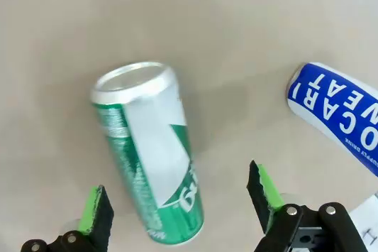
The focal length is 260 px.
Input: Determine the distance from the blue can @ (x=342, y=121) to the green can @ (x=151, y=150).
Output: Approximately 126 millimetres
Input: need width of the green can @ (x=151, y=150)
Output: Approximately 45 millimetres
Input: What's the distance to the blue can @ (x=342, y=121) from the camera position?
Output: Approximately 143 millimetres
